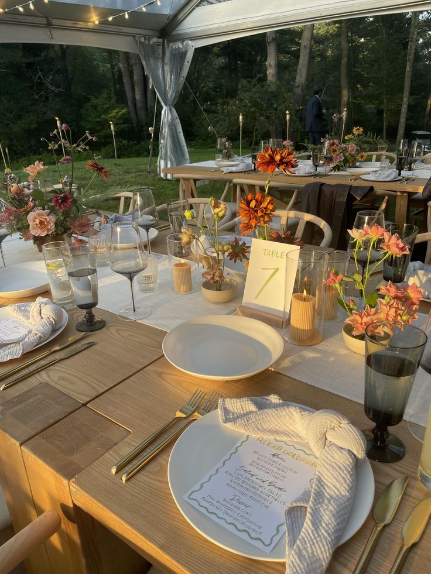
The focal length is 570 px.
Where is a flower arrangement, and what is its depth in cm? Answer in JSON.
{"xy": [392, 293], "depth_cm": 88.1}
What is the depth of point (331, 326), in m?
1.15
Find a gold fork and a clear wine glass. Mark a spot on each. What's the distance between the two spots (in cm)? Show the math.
Gold fork: at (174, 435), depth ~ 84.1 cm
Clear wine glass: at (128, 261), depth ~ 116.7 cm
Offset in the image plane ~ 29.5 cm
Depth offset = 116.7 - 84.1 = 32.6 cm
Straight-line distance = sqrt(offset in the image plane**2 + depth offset**2) = sqrt(29.5**2 + 32.6**2) = 44.0 cm
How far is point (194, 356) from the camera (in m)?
1.03
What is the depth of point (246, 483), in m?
0.75
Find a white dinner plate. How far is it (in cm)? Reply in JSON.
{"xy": [208, 456], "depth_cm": 79.1}
